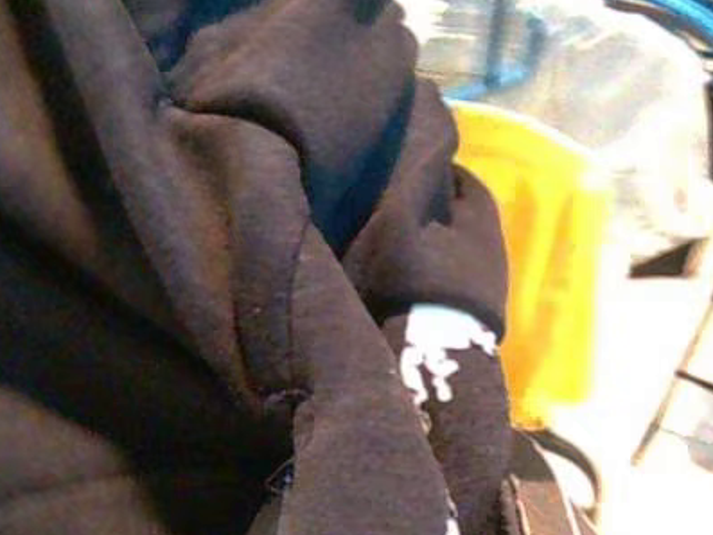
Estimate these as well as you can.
1. Distance of pixel (x=431, y=331) from the lens (centimetres)?
9.4
2. Tell me the distance between the camera and pixel (x=203, y=243). Answer in centimetres.
8.9
3. Which of these two is further from the camera: pixel (x=681, y=528), pixel (x=0, y=311)?
pixel (x=681, y=528)
4. Give the depth of pixel (x=164, y=498) relative to the camera. Answer in centimetres.
9.9
5. Could you estimate how far pixel (x=413, y=487) is from the camera (centimetres)?
6.6
